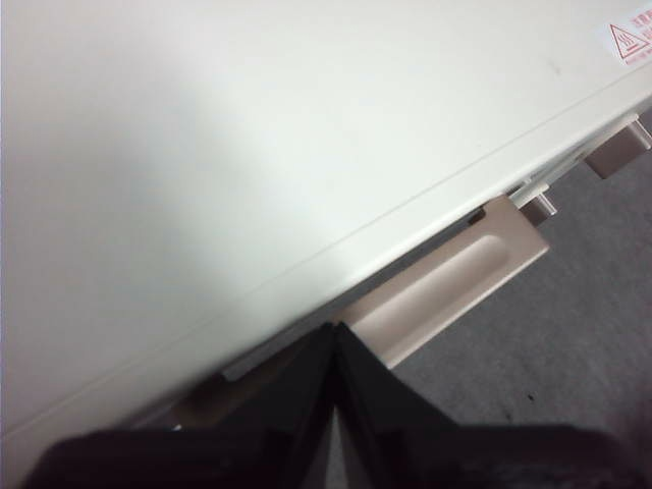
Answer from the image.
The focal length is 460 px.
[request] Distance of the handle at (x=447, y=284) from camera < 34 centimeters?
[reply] yes
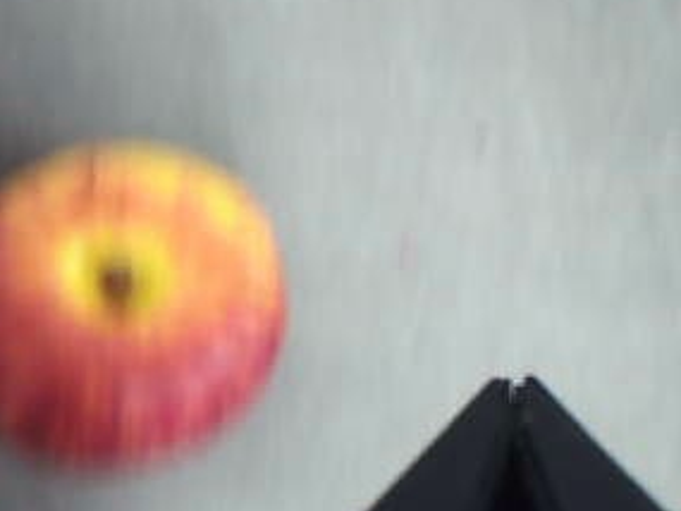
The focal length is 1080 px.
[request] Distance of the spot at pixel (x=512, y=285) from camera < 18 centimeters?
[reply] no
